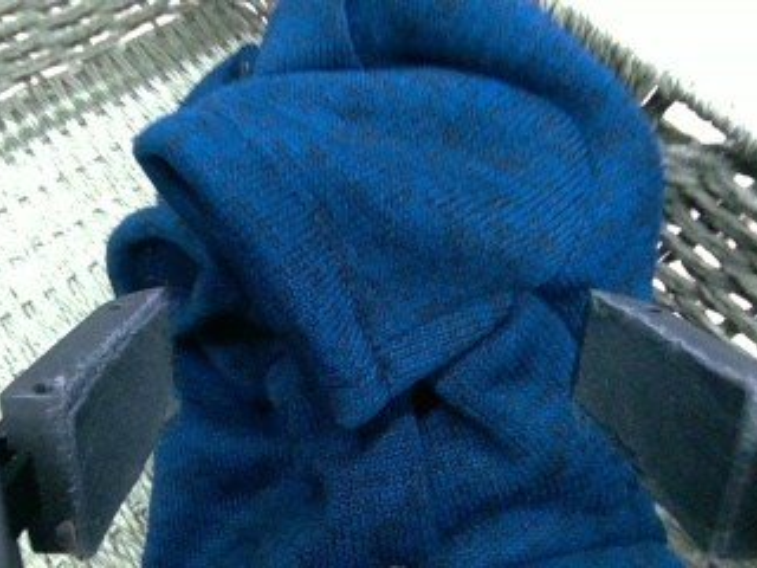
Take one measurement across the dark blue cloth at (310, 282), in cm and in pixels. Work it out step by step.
Real size ≈ 15.6 cm
Edges: (114, 282), (649, 282)
Size in the image = 649 - 114 = 535 px
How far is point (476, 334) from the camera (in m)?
0.117
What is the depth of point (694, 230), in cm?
13.7
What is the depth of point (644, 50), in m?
0.121
